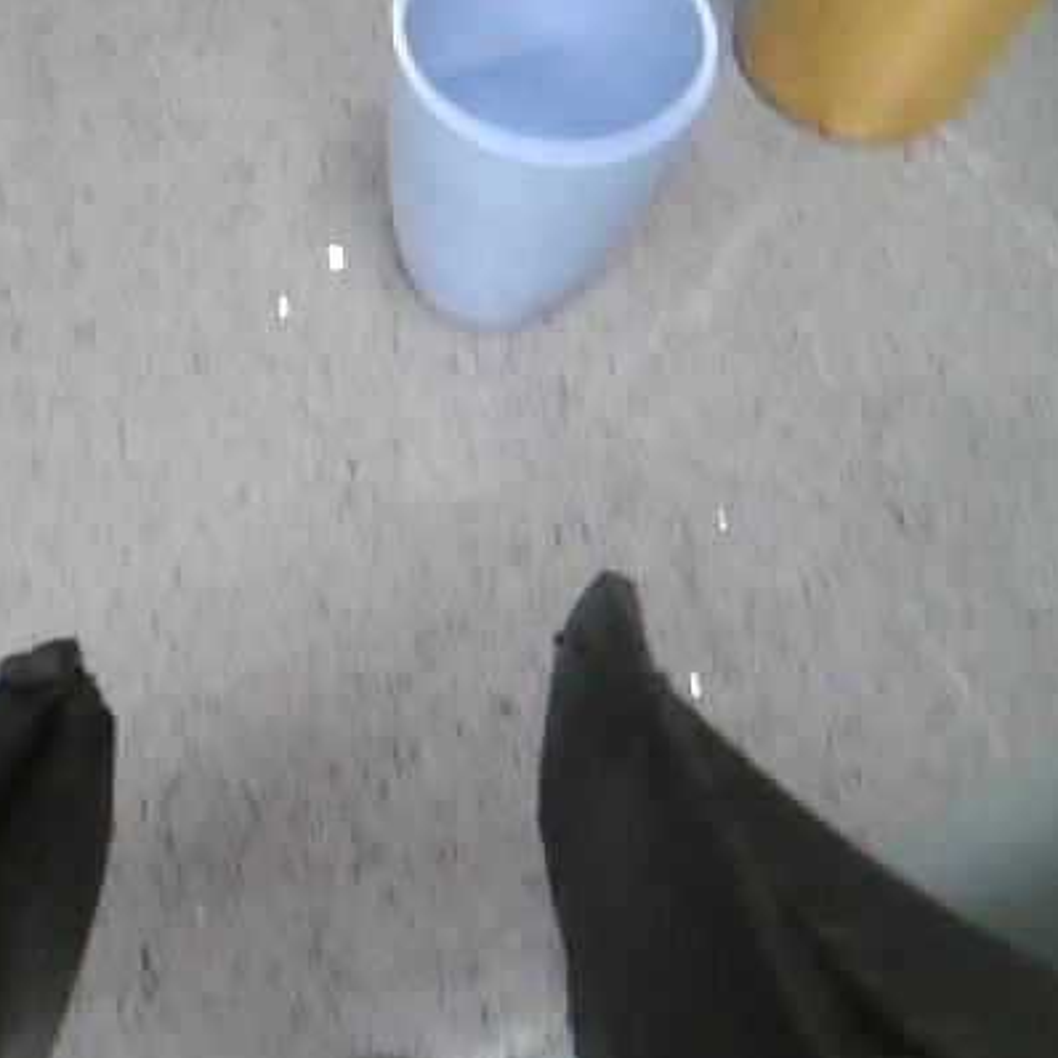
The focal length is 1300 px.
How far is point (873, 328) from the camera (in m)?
0.403
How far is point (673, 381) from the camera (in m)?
0.393
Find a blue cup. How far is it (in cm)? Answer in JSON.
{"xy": [554, 30], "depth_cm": 35.5}
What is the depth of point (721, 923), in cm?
8.5
